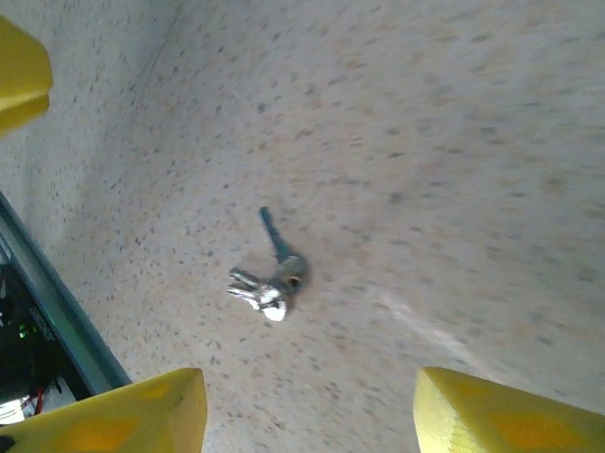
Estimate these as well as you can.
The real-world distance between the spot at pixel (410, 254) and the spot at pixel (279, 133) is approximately 7 cm.
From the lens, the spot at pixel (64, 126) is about 32 cm away.
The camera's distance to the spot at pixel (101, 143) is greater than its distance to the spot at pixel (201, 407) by 19 cm.
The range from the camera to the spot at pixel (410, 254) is 14 cm.
